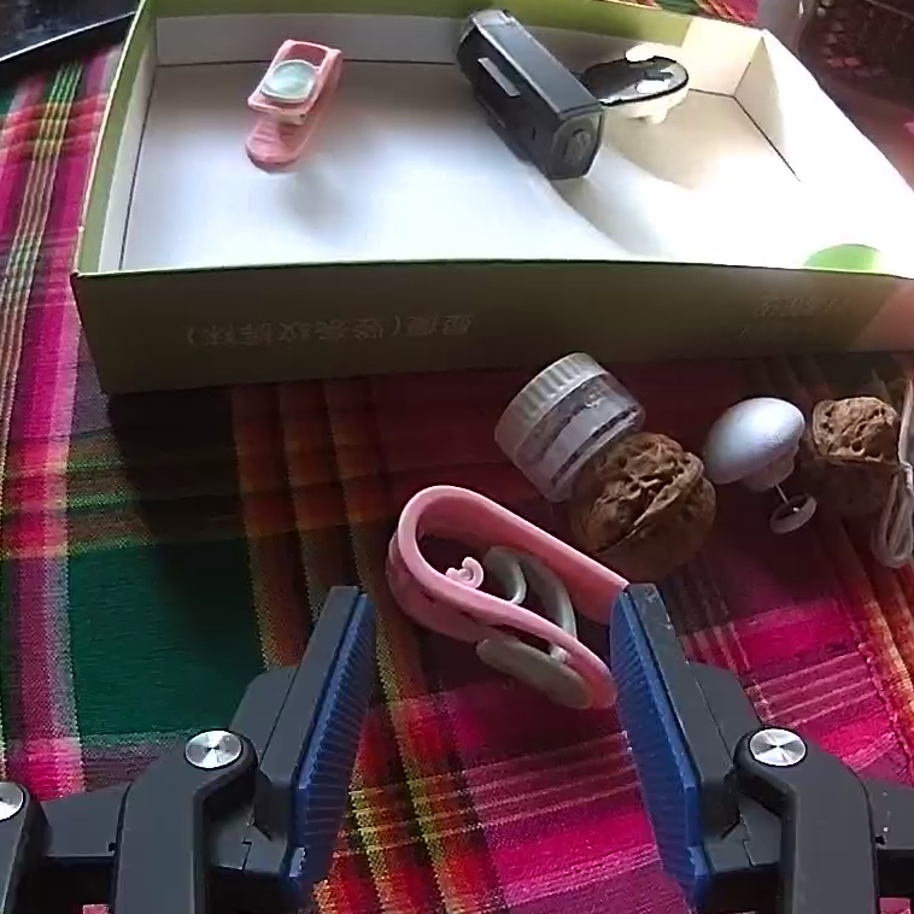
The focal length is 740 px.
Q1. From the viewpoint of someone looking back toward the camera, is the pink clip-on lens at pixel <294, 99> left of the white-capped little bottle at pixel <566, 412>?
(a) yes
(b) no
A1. (b) no

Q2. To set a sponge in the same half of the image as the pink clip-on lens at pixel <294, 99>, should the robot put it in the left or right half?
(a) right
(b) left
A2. (b) left

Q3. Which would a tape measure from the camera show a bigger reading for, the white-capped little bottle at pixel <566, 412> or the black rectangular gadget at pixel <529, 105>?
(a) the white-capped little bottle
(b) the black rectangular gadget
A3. (b) the black rectangular gadget

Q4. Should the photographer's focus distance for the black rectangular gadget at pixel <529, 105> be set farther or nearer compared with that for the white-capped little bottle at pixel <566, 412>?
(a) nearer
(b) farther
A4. (b) farther

